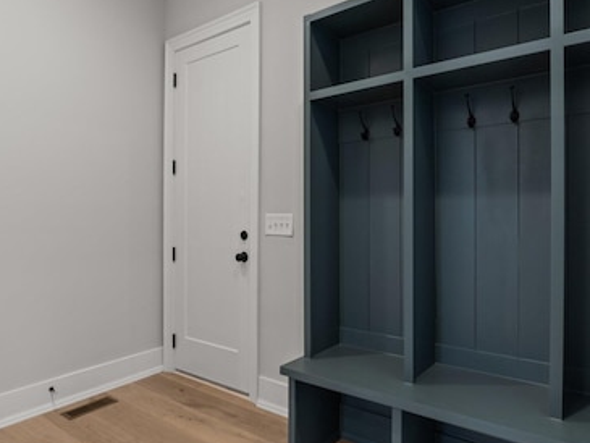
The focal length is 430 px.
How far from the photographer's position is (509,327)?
167cm

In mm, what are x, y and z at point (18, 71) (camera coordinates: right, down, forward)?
(-1548, -849, 2571)

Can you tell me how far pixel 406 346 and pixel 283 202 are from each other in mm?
1127

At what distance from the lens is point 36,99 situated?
264 centimetres

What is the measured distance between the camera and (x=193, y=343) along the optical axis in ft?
10.1

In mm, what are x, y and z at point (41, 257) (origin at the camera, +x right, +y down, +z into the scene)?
(-1479, 213, 2677)

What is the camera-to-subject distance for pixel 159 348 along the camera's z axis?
3.23 meters

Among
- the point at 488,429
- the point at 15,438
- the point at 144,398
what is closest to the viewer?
the point at 488,429

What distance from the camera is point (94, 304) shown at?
2.91 meters

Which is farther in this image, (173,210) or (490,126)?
(173,210)

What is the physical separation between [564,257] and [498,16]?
1016mm

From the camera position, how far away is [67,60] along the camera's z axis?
276 centimetres

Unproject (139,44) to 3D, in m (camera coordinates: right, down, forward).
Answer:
(-1.07, -1.25, 3.11)

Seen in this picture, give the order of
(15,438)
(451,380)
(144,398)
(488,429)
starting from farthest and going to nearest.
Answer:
(144,398) → (15,438) → (451,380) → (488,429)

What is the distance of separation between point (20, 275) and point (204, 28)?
1.89m

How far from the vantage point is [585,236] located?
59.0 inches

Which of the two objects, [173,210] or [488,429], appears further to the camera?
[173,210]

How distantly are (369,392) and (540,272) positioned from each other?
2.66 feet

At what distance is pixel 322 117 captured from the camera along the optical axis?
2.06m

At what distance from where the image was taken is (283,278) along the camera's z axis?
8.13 ft

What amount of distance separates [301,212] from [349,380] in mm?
967

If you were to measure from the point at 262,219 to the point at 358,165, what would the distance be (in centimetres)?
73

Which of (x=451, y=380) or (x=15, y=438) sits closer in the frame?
(x=451, y=380)
